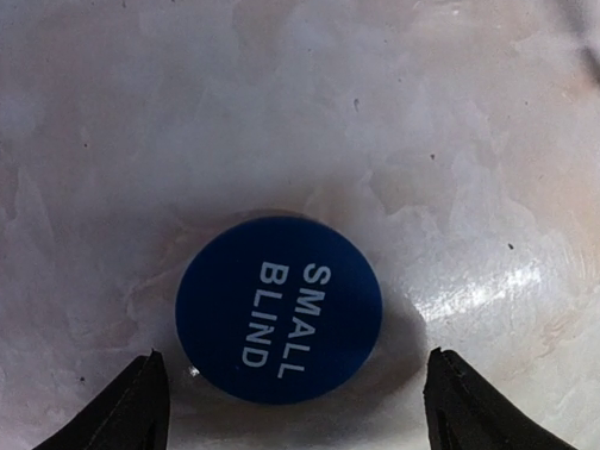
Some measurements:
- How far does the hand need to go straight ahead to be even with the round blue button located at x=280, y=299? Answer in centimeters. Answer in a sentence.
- Depth-wise, along the approach, the round blue button located at x=280, y=299 lies in front of the fingers by 0.9 centimeters.
